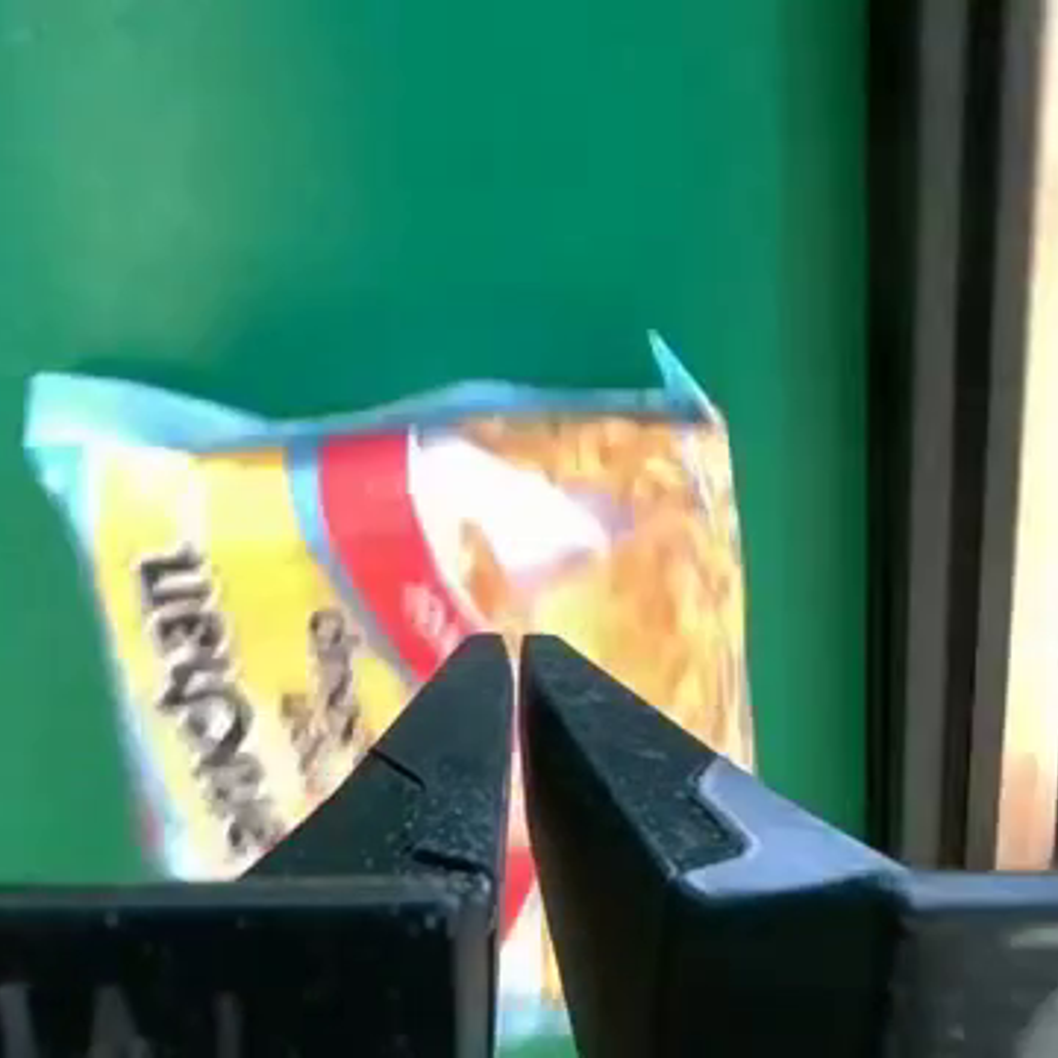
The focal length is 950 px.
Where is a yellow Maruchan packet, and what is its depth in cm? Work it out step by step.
Location: (307, 545)
Opposite edges: (108, 628), (737, 573)
Size in pixels = sqrt((737 - 108)^2 + (628 - 573)^2) = 631 px
True size: about 10.5 cm
Depth = focal length * true size / size in pixels = 950 * 10.5 / 631 = 15.8 cm
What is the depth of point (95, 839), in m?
0.208
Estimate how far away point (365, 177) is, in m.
0.163
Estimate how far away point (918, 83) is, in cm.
14.9
